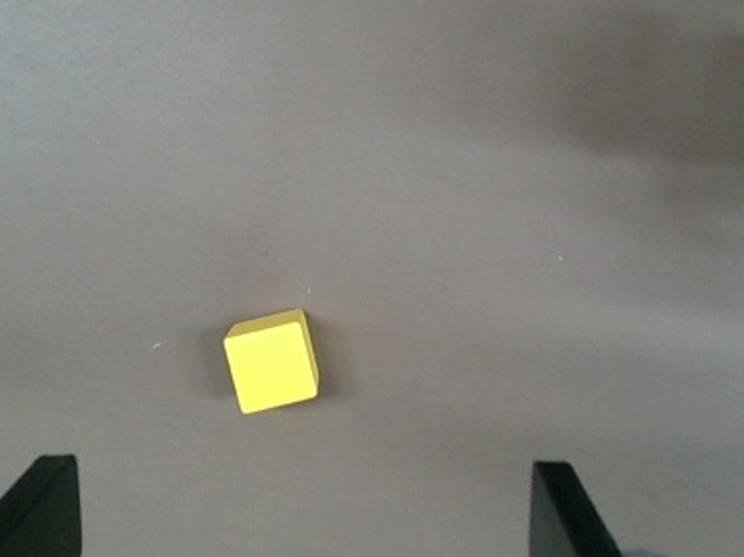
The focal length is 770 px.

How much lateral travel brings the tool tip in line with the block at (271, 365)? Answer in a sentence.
The sideways correction needed to align the end effector with the block at (271, 365) is 43 millimeters to the left.
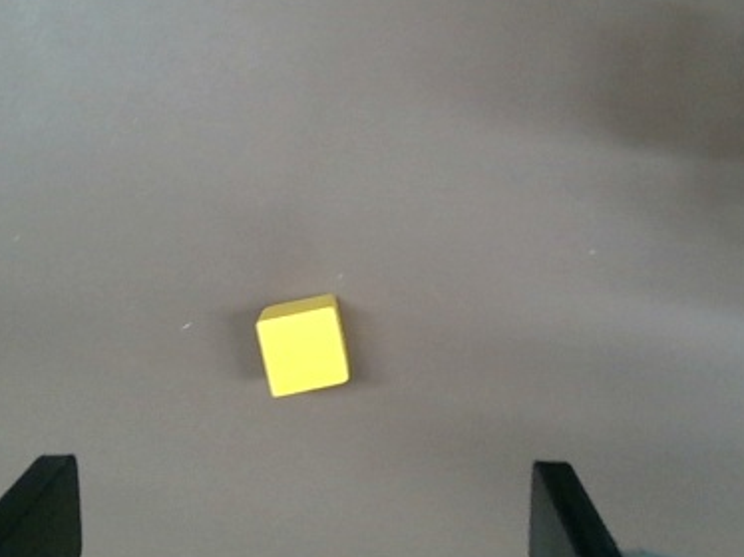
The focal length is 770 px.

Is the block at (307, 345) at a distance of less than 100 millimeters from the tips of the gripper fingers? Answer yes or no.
No
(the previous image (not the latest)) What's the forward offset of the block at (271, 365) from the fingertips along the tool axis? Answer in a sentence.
The gripper's remaining advance to be level with the block at (271, 365) is 308 millimeters.
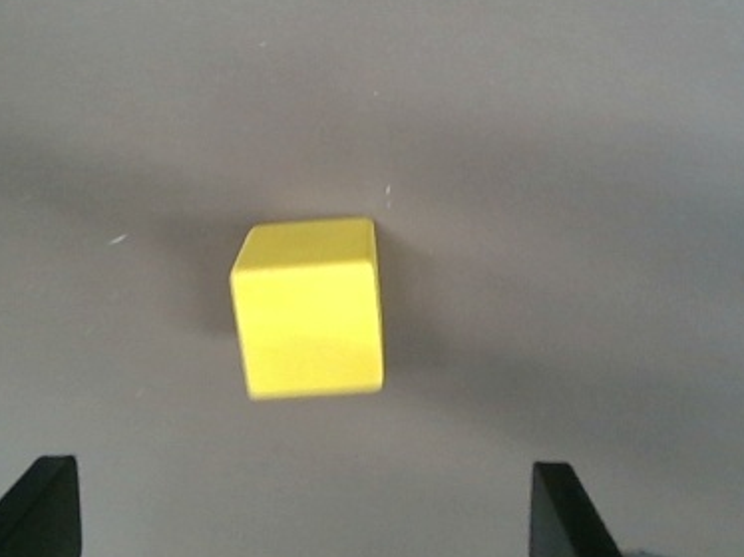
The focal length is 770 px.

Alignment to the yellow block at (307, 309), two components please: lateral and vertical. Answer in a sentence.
To face the yellow block at (307, 309) head-on, the hand should translate 7 millimeters to the left and 10 millimeters up.
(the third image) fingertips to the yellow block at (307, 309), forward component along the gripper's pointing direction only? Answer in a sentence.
The fingertips would draw level with the yellow block at (307, 309) after a forward move of 104 millimeters.
